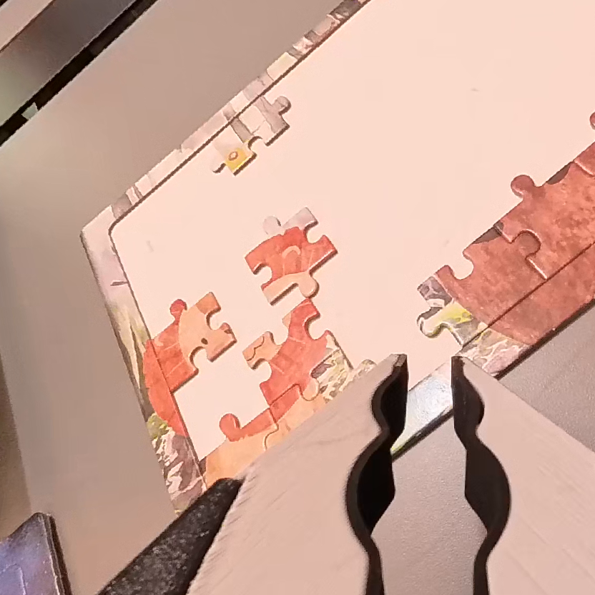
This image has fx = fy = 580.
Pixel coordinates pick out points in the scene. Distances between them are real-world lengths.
(1) Calculate the distance from the spot at pixel (227, 455) to the spot at pixel (546, 292).
Solution: About 127 millimetres
(2) Quick sanity check: the spot at pixel (227, 455) more than 120 millimetres out from the camera? Return a boolean.
Solution: True
(3) Could you check if the spot at pixel (396, 507) is closer to the camera than 73 millimetres? Return a boolean.
Solution: False
(4) camera to the spot at pixel (537, 454) distance pls
Solution: About 89 millimetres
(5) Which of these is closer to the viewer: the spot at pixel (320, 521) or the spot at pixel (243, 78)?
Solution: The spot at pixel (320, 521)
(6) Is the spot at pixel (409, 182) located more distant from the camera compared to the spot at pixel (546, 292)? Return a boolean.
Solution: True
(7) Measure the spot at pixel (396, 507) to the spot at pixel (537, 454), straight line.
Solution: About 87 millimetres
